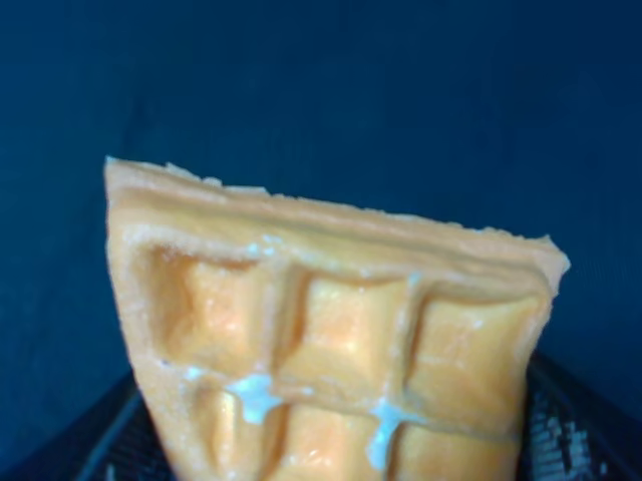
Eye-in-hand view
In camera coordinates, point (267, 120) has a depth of 28.3 cm.
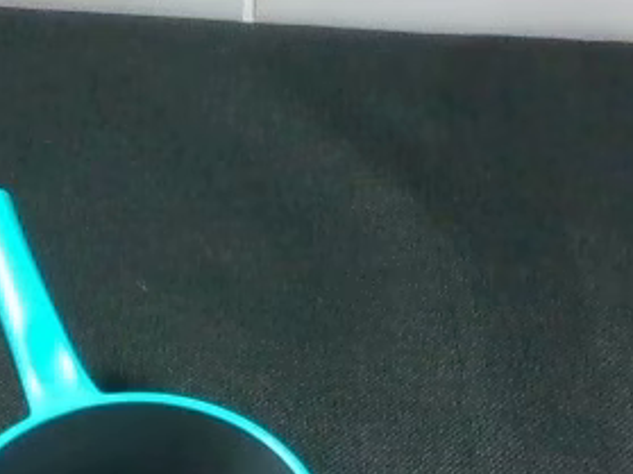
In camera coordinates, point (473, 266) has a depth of 55.6 cm.
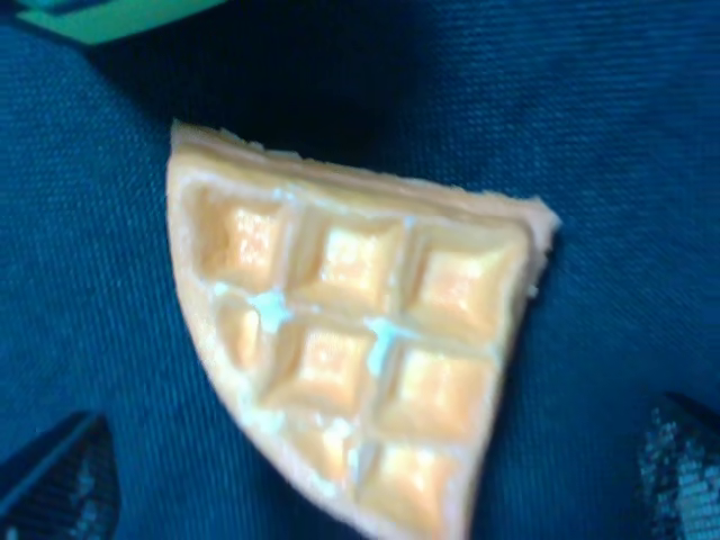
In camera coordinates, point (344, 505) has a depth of 14.7 cm.
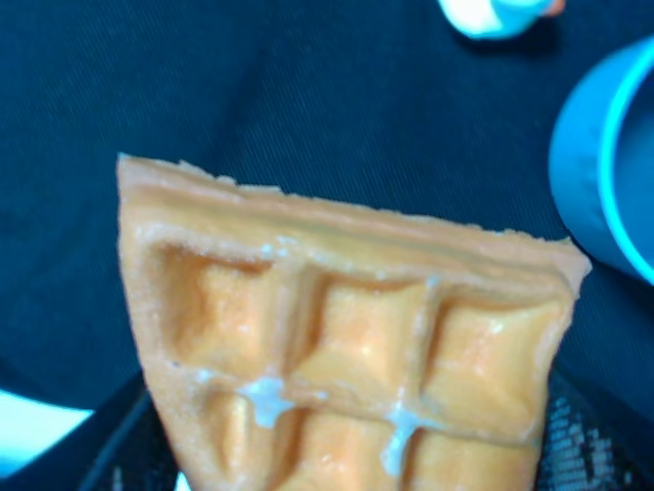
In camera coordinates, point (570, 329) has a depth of 28.3 cm.
